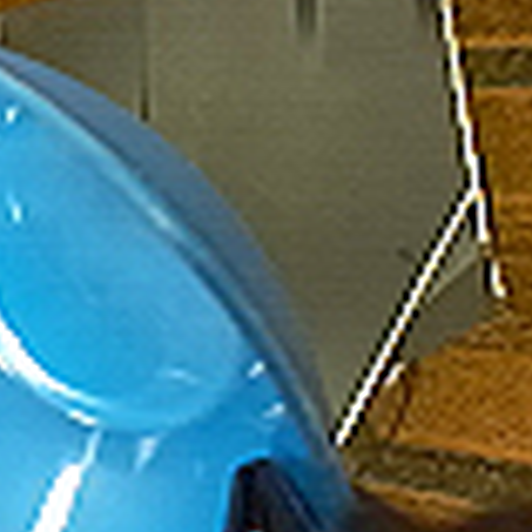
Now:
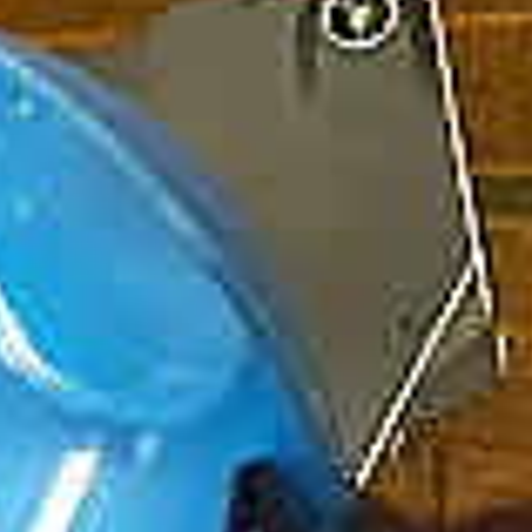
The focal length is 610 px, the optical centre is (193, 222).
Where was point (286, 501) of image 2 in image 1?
on the gripper
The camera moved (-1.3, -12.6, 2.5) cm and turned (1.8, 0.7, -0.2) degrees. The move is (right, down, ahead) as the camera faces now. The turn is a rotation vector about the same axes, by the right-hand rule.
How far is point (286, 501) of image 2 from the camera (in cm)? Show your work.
Same point in image 1: it moves with the camera, so can't triangulate
Depth ≈ 9.5 cm
